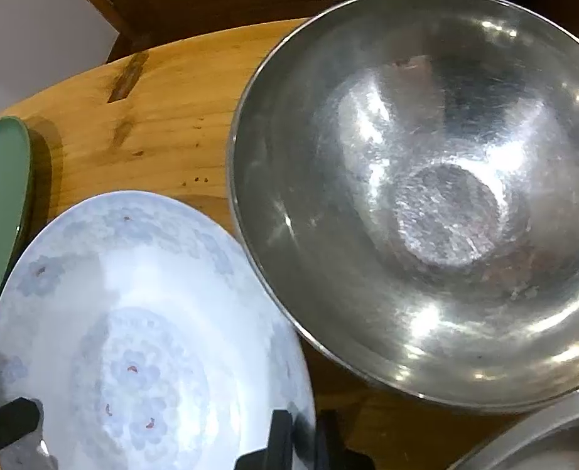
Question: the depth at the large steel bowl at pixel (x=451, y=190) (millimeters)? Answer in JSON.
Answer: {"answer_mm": 114}

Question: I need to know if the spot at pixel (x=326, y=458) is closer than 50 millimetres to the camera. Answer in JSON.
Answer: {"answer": false}

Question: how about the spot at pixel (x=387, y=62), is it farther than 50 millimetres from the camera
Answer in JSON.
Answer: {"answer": true}

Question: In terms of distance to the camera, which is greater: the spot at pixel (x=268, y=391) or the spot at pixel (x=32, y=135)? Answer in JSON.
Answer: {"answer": "spot at pixel (x=32, y=135)"}

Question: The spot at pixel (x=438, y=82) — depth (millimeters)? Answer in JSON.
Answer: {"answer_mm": 104}

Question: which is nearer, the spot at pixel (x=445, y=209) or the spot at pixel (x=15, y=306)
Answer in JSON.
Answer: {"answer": "spot at pixel (x=445, y=209)"}

